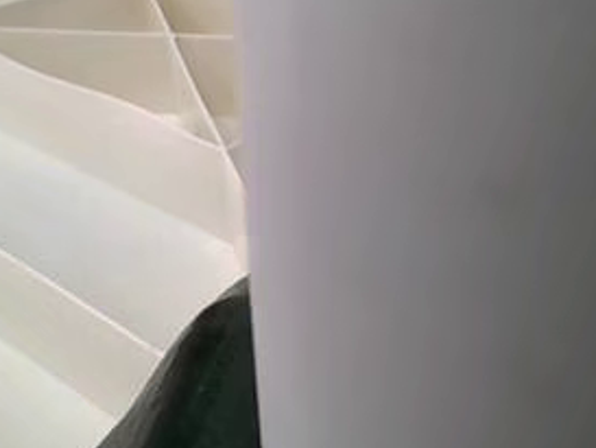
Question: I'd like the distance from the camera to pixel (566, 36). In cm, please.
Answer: Approximately 4.5 centimeters

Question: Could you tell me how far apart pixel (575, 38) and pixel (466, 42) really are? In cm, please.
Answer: Approximately 0.6 centimeters

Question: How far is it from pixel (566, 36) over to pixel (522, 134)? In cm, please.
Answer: Approximately 0.6 centimeters

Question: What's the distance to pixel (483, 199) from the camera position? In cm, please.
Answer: Approximately 5.0 centimeters

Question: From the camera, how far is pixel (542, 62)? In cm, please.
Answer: Approximately 4.6 centimeters

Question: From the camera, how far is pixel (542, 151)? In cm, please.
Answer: Approximately 4.8 centimeters

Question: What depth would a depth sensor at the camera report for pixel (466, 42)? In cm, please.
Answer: Approximately 4.7 centimeters

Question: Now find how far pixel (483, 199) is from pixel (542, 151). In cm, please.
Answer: Approximately 0.5 centimeters

